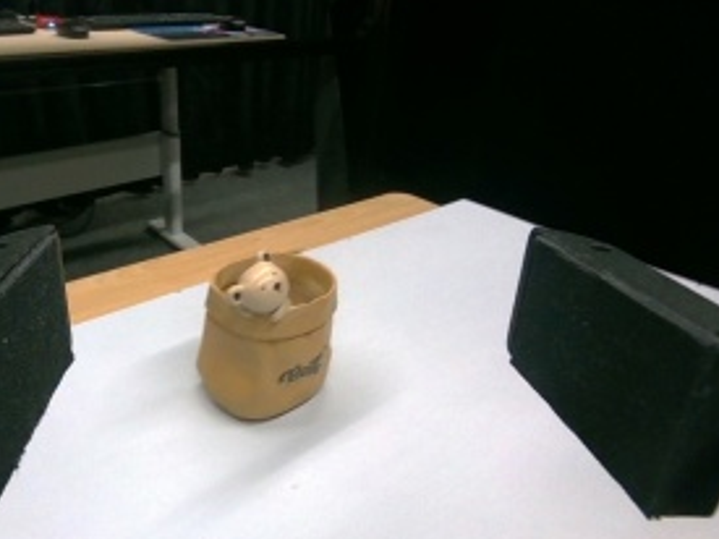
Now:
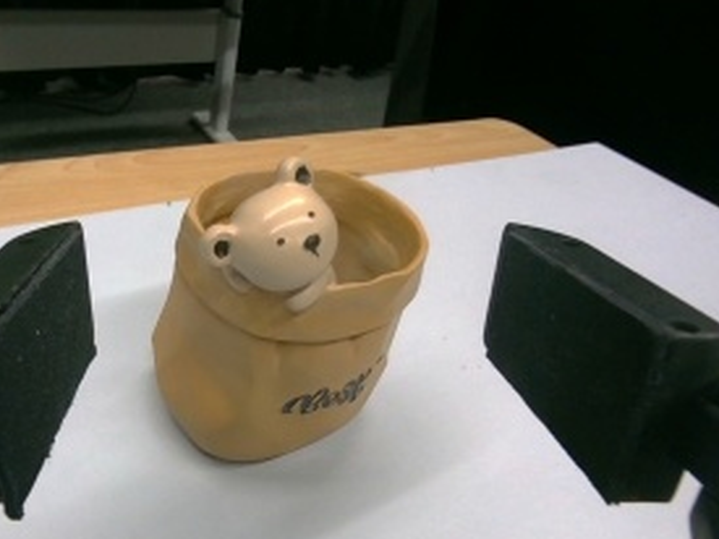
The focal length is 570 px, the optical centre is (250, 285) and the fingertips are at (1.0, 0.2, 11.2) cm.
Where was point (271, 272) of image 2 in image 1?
[261, 303]
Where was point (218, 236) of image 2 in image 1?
[234, 291]
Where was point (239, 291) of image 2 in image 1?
[246, 318]
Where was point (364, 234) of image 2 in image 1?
[304, 283]
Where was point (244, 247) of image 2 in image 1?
[247, 293]
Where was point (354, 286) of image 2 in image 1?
[302, 306]
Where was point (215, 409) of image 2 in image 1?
[243, 387]
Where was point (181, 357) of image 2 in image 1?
[218, 366]
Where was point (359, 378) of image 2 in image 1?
[316, 358]
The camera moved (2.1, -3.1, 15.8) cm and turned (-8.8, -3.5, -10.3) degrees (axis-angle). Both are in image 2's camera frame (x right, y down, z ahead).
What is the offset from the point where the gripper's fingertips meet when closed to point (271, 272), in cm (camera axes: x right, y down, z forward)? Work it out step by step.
In image 1: (261, 303)
Lens distortion: small
Without the rotation = (261, 303) rotated by (8.8, 3.5, 10.3) degrees = (300, 220)
Disparity in y = 220 - 272 = -52 px
Pixels from centre = 220 - 285 = -65 px
Depth = (focal length · move down - pixels from centre · move ahead) / disparity = (570 · (-3.1) - (-65) · 15.8) / (-52) = (-1767 - (-1027)) / (-52) = -740 / (-52) = 14.2 cm
Right of the camera = (x - centre x) · depth / focal length = (271 - 250) · 14.2 / 570 = 0.5 cm
Down from the camera = (y - centre y) · depth / focal length = (272 - 285) · 14.2 / 570 = -0.3 cm
From the fingertips = (right, down, depth) - fingertips = (0.5, -0.3, 14.2) - (1.0, 0.2, 11.2) = (-0.5, -0.5, 3.0) cm
Between the fingers? no
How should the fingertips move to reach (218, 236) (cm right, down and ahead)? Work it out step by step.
In image 1: (234, 291)
Lens distortion: small
Without the rotation = (234, 291) rotated by (8.8, 3.5, 10.3) degrees = (276, 203)
Disparity in x = 276 - 218 = 58 px
Pixels from centre = 276 - 250 = 26 px
Depth = (focal length · move right - pixels from centre · move ahead) / disparity = (570 · 2.1 - 26 · 15.8) / 58 = (1197 - 410.8) / 58 = 786.2 / 58 = 13.6 cm
Right of the camera = (x - centre x) · depth / focal length = (218 - 250) · 13.6 / 570 = -0.8 cm
Down from the camera = (y - centre y) · depth / focal length = (236 - 285) · 13.6 / 570 = -1.2 cm
From the fingertips = (right, down, depth) - fingertips = (-0.8, -1.2, 13.6) - (1.0, 0.2, 11.2) = (-1.8, -1.4, 2.4) cm
Between the fingers? no
